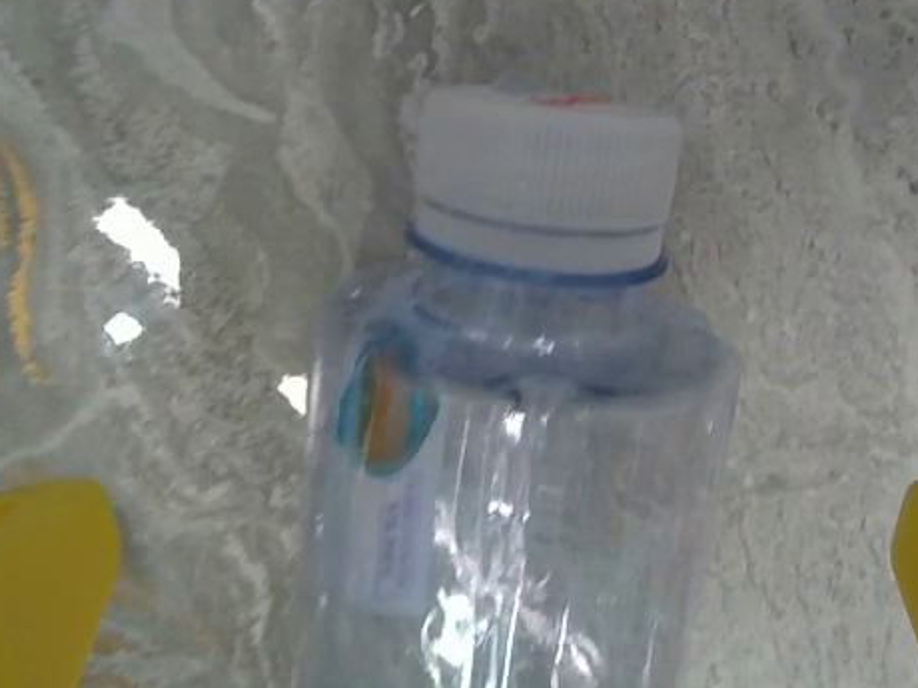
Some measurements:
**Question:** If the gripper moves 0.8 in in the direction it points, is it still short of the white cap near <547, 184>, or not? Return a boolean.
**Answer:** True

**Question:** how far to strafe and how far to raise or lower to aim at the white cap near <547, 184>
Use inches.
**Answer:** 0.3 in to the right, then 1.1 in up

